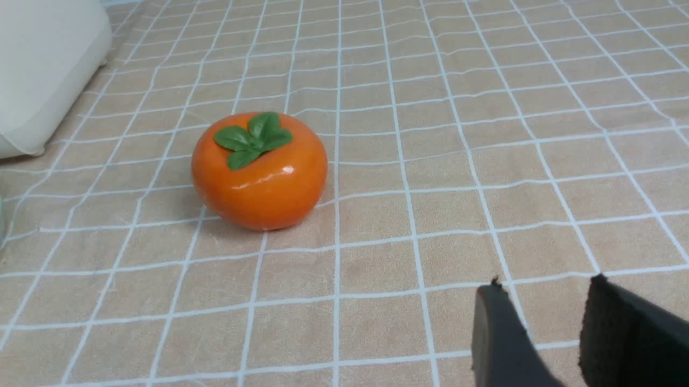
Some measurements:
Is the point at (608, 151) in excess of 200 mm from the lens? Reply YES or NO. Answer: YES
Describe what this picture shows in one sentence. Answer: A persimmon-like object with green leaves on top sits on a beige cloth with a white grid pattern, with dark gripper fingers at the bottom right and part of a white object at the top left.
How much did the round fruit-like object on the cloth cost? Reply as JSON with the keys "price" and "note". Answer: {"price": null, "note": "The photo doesn't show what it cost."}
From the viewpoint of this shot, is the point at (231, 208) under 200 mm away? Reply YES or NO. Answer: NO
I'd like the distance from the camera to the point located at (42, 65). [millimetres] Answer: 420
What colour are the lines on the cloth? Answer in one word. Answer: White
